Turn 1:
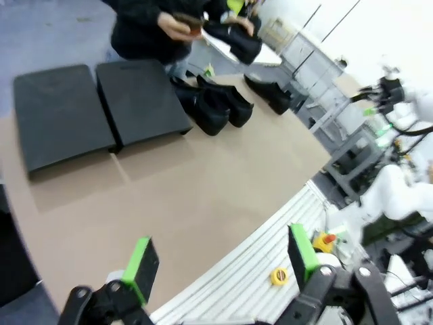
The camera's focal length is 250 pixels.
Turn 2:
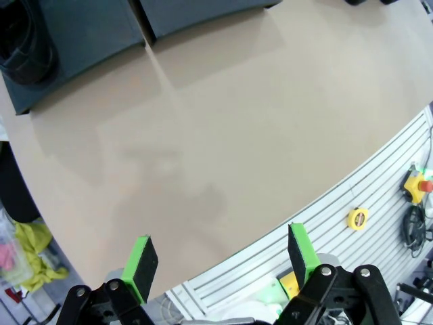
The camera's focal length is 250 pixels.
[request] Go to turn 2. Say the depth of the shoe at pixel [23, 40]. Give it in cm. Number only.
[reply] 16.8
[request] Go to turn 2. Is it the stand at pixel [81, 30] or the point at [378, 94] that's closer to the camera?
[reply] stand at pixel [81, 30]
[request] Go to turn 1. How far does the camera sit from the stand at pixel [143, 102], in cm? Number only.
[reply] 61.3
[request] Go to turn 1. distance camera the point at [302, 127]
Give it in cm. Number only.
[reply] 114.7
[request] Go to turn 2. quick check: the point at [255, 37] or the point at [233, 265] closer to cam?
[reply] point at [255, 37]
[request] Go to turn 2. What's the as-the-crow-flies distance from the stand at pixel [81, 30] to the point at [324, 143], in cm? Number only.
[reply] 42.9
